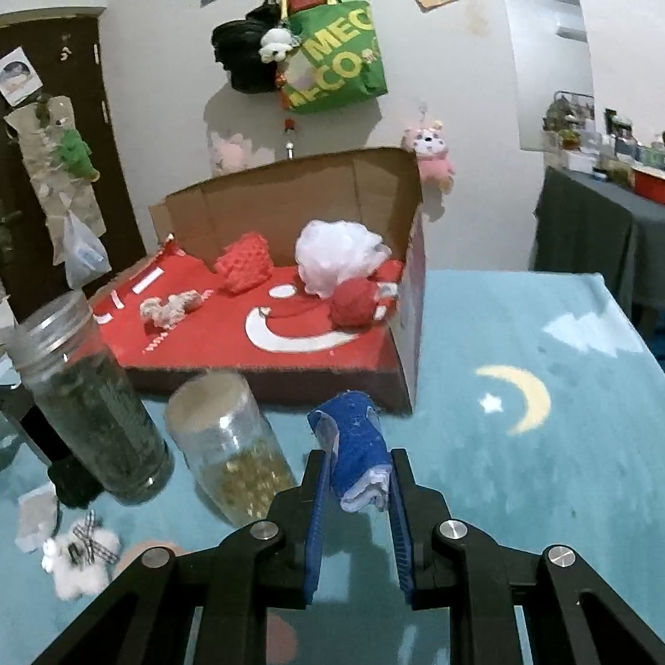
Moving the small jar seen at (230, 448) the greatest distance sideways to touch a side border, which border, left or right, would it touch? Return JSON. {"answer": "right"}
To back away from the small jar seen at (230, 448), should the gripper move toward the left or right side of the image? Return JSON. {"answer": "right"}
